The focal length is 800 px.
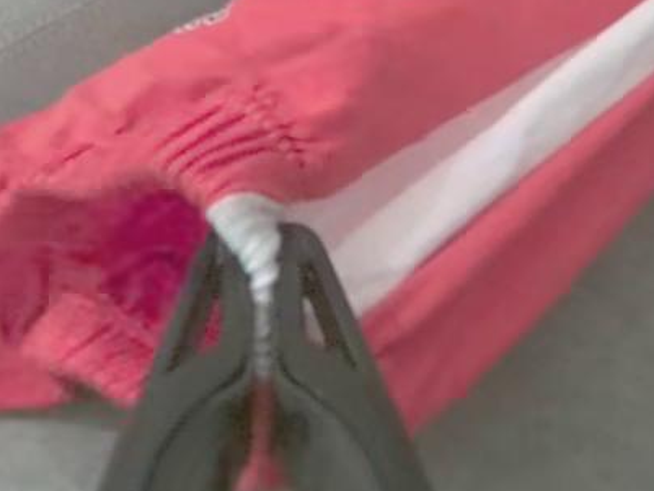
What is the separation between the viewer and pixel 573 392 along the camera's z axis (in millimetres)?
187

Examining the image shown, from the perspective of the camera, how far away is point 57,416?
19.3cm

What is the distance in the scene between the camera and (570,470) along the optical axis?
0.571ft

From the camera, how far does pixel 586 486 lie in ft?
0.56

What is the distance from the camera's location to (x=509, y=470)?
0.572 feet
